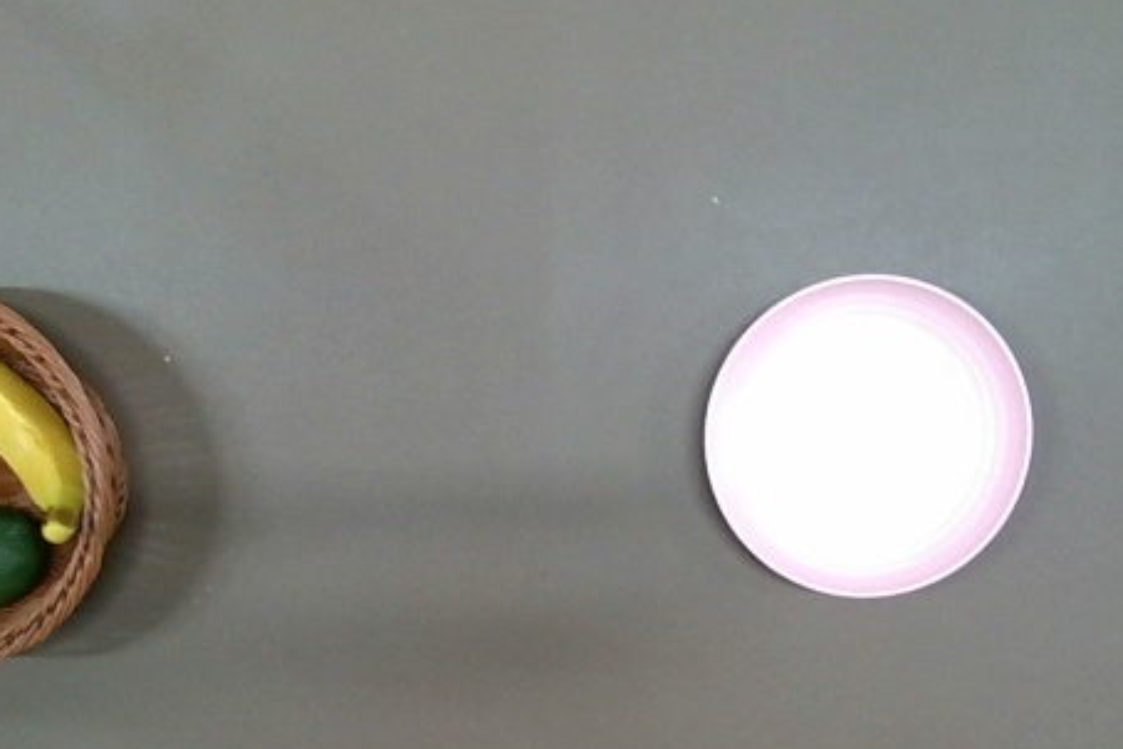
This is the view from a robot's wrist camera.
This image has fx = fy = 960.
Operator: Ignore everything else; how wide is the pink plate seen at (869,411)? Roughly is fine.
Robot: Approx. 19 cm
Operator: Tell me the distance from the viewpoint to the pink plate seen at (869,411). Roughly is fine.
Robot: Approx. 59 cm
